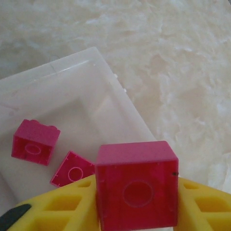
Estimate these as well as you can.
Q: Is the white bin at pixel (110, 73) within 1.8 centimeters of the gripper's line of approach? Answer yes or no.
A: No
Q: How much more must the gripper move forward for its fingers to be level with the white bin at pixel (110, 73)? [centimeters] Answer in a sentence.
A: Ignoring sideways offset, the white bin at pixel (110, 73) is ahead of the fingertips along the gripper's pointing direction by 8.0 centimeters.
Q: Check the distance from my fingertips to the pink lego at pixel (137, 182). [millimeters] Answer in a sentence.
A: Measured from the fingertips, the pink lego at pixel (137, 182) is 22 millimeters away.
